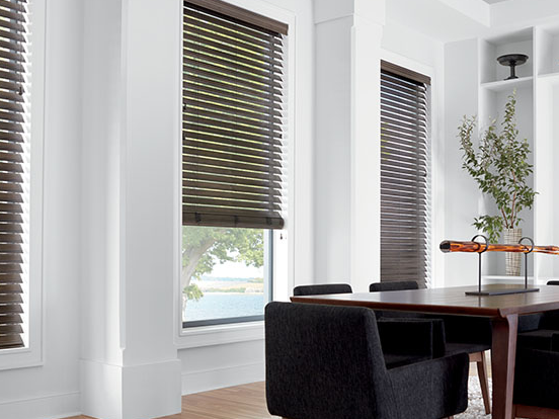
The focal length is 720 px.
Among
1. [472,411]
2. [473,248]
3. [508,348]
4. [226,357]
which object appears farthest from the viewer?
[226,357]

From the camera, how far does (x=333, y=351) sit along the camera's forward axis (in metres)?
2.04

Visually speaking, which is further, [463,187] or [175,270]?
[463,187]

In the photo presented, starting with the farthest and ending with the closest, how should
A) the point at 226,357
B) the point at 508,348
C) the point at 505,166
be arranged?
the point at 505,166
the point at 226,357
the point at 508,348

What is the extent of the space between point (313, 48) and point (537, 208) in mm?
2427

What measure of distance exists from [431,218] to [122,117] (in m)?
3.61

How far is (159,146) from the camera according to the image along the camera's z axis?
3.89 meters

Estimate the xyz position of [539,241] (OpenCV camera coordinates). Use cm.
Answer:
(226, 28, 613)

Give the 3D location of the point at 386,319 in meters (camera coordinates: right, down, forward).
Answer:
(0.43, 0.44, 2.88)

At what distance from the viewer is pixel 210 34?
15.3 feet

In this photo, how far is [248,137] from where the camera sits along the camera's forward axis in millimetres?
4850

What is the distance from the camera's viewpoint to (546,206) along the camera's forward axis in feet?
20.1

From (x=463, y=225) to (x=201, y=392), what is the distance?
3.07 meters

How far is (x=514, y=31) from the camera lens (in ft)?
20.5

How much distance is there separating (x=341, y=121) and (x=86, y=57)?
189cm

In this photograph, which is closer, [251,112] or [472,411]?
[472,411]

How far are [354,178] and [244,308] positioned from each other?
3.87 ft

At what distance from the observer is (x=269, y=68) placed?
5.04 m

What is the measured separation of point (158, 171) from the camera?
3.88 meters

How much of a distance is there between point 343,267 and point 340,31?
1690 millimetres

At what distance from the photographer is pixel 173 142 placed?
3974 mm

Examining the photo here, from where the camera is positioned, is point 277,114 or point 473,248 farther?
point 277,114

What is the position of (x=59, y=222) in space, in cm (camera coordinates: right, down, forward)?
(-115, 7, 385)
